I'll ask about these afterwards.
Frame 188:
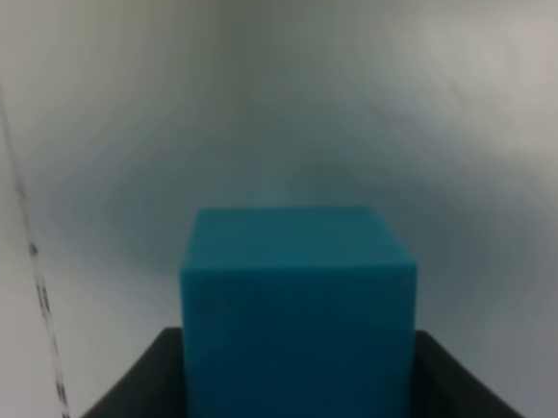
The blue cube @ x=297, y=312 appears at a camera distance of ten centimetres.
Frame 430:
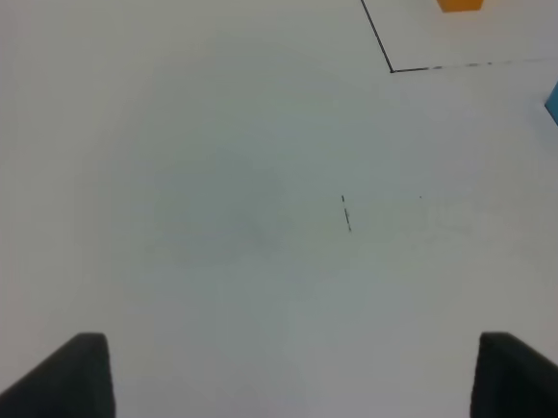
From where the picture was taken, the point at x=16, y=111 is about forty-nine centimetres away.
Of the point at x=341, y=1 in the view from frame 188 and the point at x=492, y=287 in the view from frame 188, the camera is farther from the point at x=492, y=287 in the view from frame 188.
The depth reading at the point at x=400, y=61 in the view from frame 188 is fifteen centimetres.
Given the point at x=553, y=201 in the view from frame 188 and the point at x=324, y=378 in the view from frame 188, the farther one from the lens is the point at x=553, y=201 in the view from frame 188.
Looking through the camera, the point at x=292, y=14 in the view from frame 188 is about fifteen centimetres away.
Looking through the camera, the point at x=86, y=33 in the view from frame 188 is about sixteen centimetres away.
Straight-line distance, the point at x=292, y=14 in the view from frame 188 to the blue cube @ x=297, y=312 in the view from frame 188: eight centimetres.
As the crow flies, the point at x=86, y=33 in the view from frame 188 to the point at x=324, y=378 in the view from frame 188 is eleven centimetres.
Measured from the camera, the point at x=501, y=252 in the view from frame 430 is forty-two centimetres away.
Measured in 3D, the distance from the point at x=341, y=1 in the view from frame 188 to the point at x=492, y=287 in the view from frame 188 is nine centimetres.
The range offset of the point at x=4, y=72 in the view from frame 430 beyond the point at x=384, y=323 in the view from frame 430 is thirteen centimetres.
